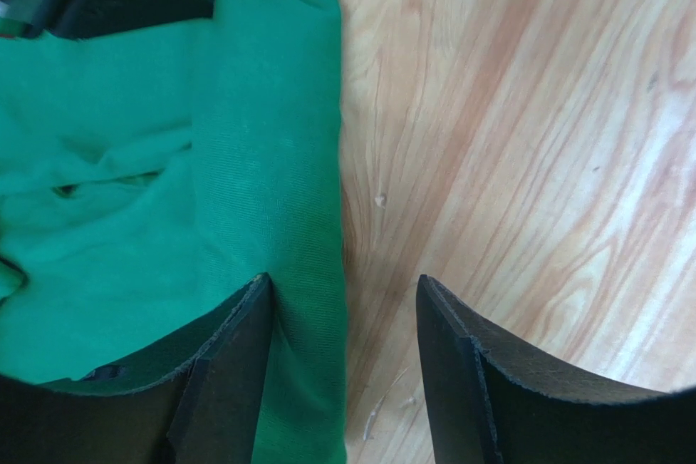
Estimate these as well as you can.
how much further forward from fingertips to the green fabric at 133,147 I'd say 0.073 m.
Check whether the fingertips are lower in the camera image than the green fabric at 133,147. Yes.
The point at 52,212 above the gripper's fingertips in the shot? Yes.
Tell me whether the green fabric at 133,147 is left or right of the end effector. Confirmed: left.
